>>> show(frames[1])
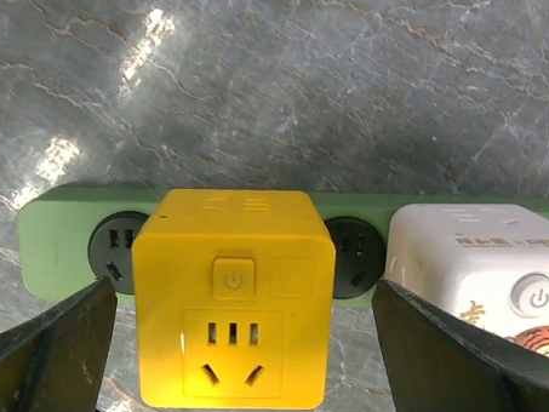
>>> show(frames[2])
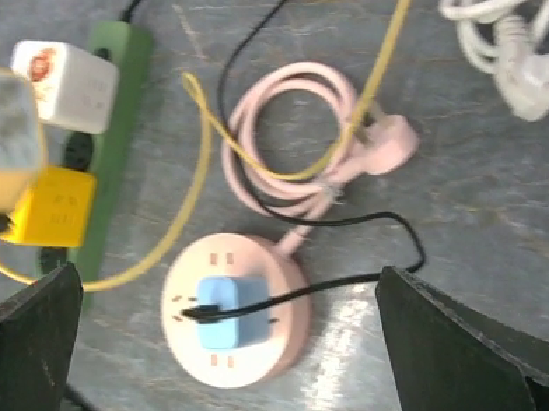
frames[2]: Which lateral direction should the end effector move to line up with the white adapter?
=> left
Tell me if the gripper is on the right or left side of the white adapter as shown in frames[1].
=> left
